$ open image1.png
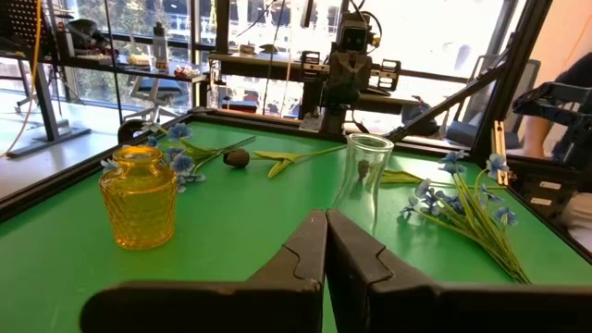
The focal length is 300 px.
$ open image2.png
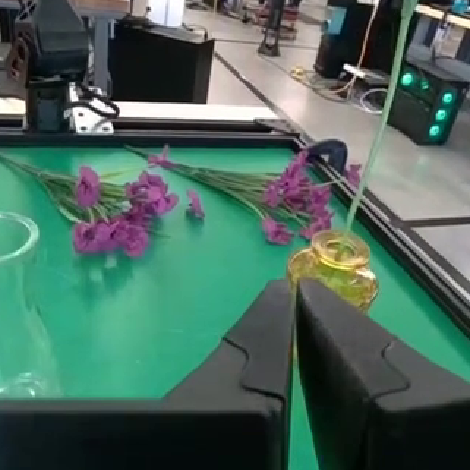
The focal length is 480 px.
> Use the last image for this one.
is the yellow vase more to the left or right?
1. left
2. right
2
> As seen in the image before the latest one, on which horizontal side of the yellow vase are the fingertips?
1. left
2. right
2
